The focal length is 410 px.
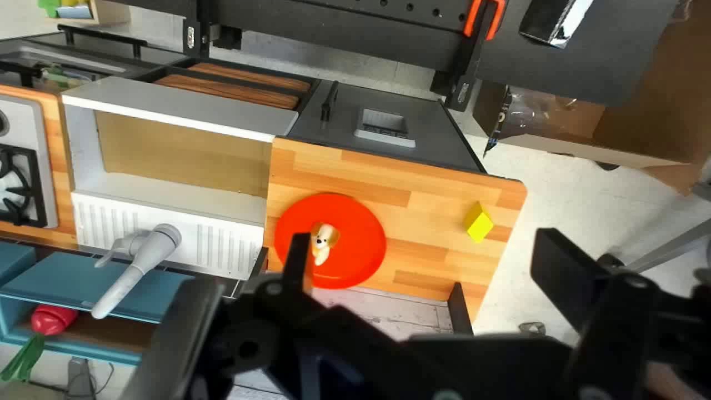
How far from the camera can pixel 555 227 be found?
142.1 centimetres

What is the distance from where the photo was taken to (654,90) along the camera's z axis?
3.670 feet

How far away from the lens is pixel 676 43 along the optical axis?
3.503 ft

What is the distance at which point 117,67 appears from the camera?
0.782 m

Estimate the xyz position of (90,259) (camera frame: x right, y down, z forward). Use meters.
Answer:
(-0.405, 0.089, 0.622)

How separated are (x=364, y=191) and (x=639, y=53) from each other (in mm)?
428

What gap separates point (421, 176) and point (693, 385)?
19.73 inches

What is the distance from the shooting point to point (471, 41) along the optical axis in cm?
56.1

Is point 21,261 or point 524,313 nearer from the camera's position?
point 21,261

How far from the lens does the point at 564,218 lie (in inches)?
55.33

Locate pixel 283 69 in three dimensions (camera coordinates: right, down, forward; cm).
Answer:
(-20.3, -37.2, 115.2)

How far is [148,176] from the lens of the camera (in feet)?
2.456

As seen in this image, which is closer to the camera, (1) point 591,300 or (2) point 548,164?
(1) point 591,300

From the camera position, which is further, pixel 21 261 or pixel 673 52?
pixel 673 52

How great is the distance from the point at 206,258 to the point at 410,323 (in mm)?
357

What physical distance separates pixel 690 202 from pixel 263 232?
1.442m

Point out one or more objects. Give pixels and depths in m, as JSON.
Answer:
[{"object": "sink", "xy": [177, 105], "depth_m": 0.645}, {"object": "ribbed white ledge", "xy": [225, 245], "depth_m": 0.681}, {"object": "grey spout", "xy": [133, 273], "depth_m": 0.486}]

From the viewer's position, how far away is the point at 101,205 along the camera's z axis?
0.666 metres
